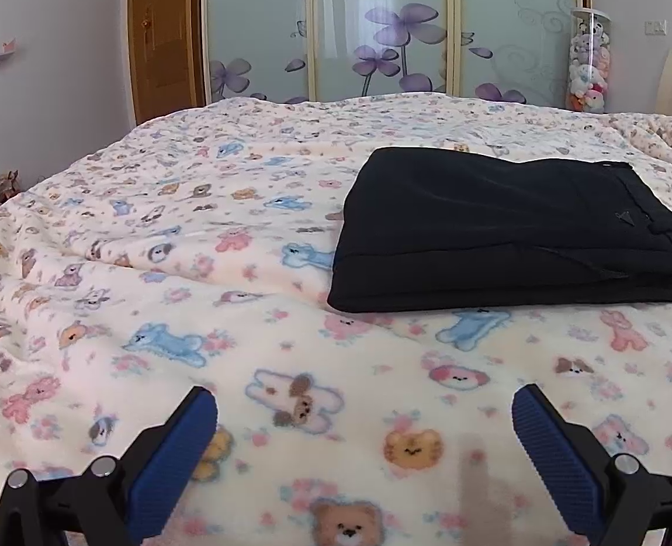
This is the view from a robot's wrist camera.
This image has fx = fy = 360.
<question>How much extra distance from the camera does the spot at [261, 104] have compared with the spot at [286, 124]? Report lengths in cm. Tell me briefly.</question>
<answer>27 centimetres behind.</answer>
<question>Between the spot at [272, 33] and the spot at [392, 216], which is further from where the shot was taken? Tell me briefly.</question>
<answer>It's the spot at [272, 33].</answer>
<question>Any idea how far the spot at [286, 124] is from the spot at [272, 33]? Report lengths in cm. Tell me briefly.</question>
<answer>I'd say 161 centimetres.</answer>
<question>How far does the spot at [356, 34] lie from the point of view of this shot? Report lengths in cm. Tell me briefly.</question>
<answer>Looks like 180 centimetres.</answer>
<question>Do you think the spot at [640, 98] or the spot at [299, 13] is closer to the camera? Tell me briefly.</question>
<answer>The spot at [640, 98], I think.</answer>
<question>Distance, the spot at [640, 98] to the spot at [356, 34]? Report lengths in cm. Tell me briefly.</question>
<answer>Close to 163 centimetres.</answer>
<question>dist the spot at [299, 13] to the spot at [392, 216]? Report lengths in cm. Tell me briefly.</question>
<answer>Somewhere around 218 centimetres.</answer>
